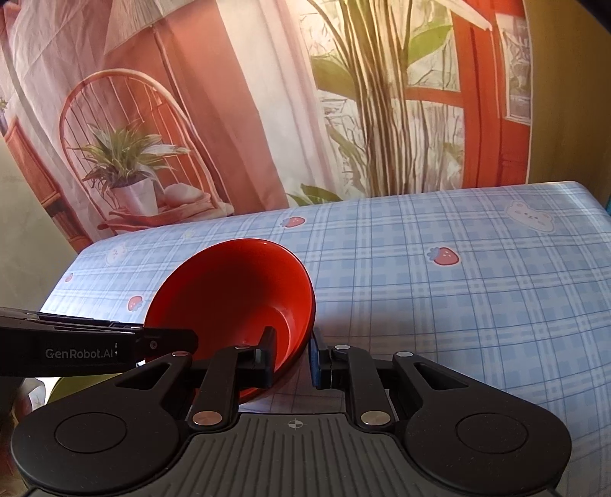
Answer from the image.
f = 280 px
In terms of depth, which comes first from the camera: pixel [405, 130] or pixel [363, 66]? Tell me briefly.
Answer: Depth-wise, of pixel [405, 130] and pixel [363, 66], the nearer is pixel [363, 66].
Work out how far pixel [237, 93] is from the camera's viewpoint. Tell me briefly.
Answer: Pixel [237, 93] is at a depth of 366 millimeters.
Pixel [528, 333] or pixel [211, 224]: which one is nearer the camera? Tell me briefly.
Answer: Of the two, pixel [528, 333] and pixel [211, 224], the one nearest the camera is pixel [528, 333].
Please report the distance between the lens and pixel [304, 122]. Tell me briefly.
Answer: The z-distance from the camera to pixel [304, 122] is 384 millimeters.
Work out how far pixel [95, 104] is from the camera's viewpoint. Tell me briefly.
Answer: Along the camera's viewing axis, pixel [95, 104] is 388 millimeters out.
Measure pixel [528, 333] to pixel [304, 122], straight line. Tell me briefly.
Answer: Measured in 3D, the distance from pixel [528, 333] to pixel [304, 122] is 372 millimeters.
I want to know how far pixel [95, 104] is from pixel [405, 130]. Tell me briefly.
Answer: As the crow flies, pixel [95, 104] to pixel [405, 130] is 553 millimeters.
